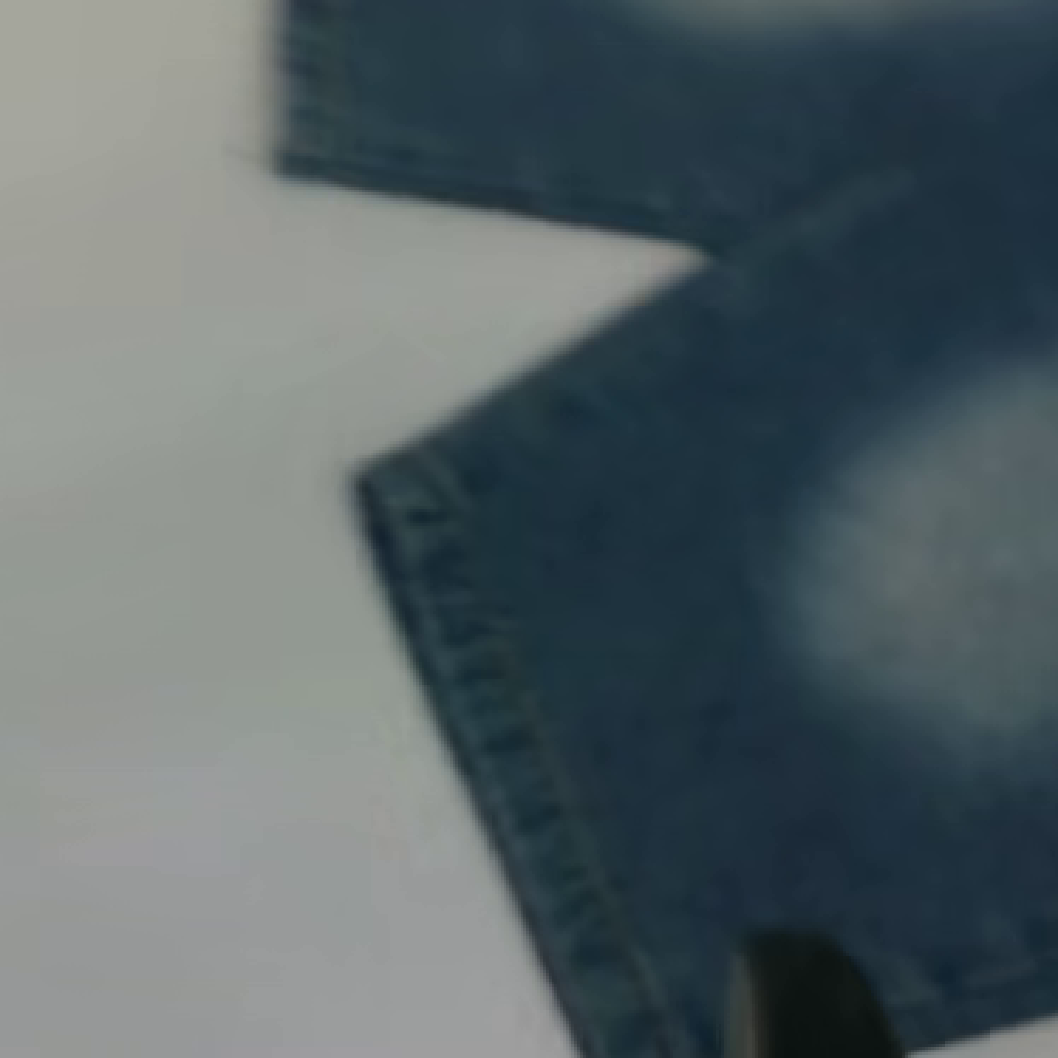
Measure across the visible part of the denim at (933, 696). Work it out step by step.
True size: about 20.9 cm
Edges: (801, 219), (1023, 1017)
Size in pixels = sqrt((1023 - 801)^2 + (1017 - 219)^2) = 828 px
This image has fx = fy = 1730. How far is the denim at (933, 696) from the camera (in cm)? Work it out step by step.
Depth = focal length * true size / size in pixels = 1730 * 20.9 / 828 = 43.7 cm
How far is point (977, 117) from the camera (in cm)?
45.0
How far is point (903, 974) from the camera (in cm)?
39.6
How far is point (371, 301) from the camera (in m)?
0.474
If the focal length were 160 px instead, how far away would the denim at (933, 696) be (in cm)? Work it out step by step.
Depth = focal length * true size / size in pixels = 160 * 20.9 / 828 = 4.0 cm
